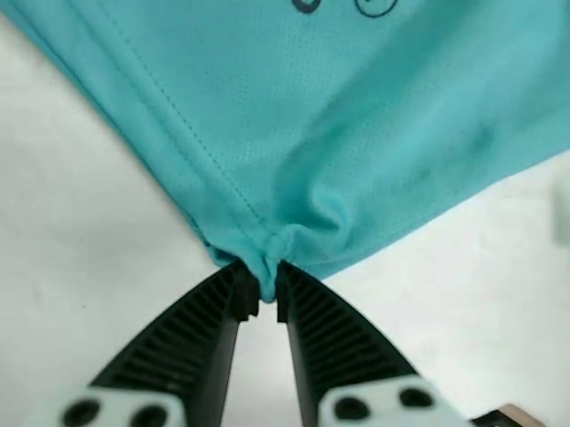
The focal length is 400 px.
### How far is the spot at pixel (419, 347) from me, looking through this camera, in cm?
about 17.0 cm

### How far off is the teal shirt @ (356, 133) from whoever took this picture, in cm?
about 12.4 cm

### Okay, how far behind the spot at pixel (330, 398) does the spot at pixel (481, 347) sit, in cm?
about 9.6 cm

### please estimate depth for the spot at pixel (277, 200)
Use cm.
about 13.4 cm

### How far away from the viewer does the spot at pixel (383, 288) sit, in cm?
about 15.9 cm

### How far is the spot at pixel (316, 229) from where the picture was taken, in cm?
about 13.5 cm

